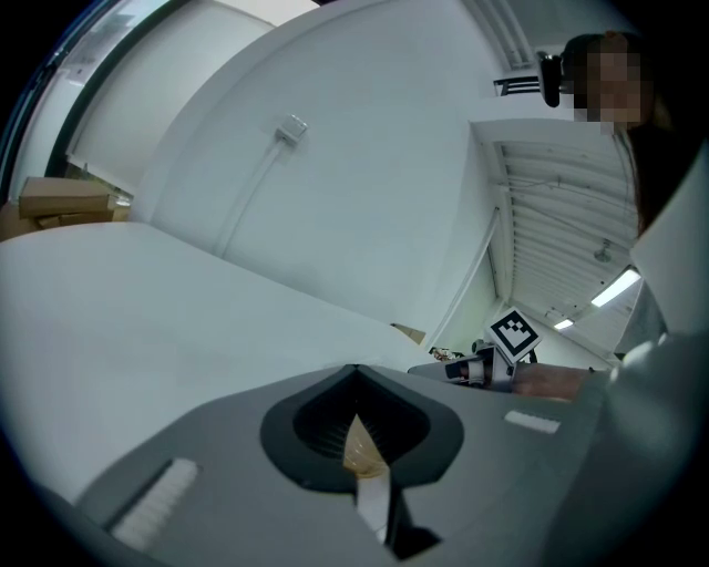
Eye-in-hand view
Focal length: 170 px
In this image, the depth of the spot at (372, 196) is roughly 73 centimeters.
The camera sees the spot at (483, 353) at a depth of 18 centimeters.
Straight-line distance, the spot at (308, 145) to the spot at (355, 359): 74 centimeters.
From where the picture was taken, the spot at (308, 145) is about 51 centimeters away.
